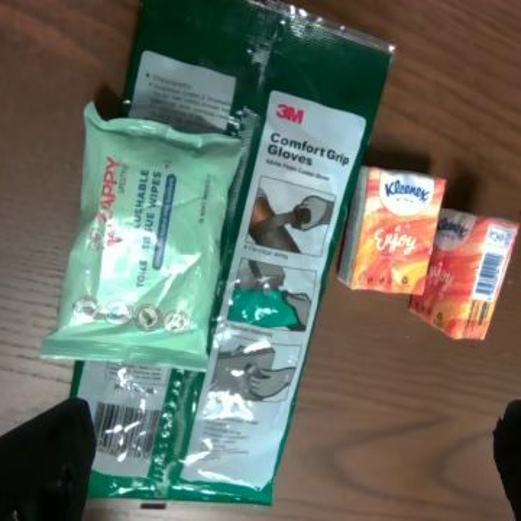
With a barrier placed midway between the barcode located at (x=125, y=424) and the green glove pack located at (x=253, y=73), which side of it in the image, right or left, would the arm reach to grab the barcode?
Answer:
left
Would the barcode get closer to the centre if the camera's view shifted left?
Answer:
yes
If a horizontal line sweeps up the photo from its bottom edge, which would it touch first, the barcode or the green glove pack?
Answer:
the barcode
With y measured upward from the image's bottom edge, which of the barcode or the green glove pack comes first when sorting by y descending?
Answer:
the green glove pack
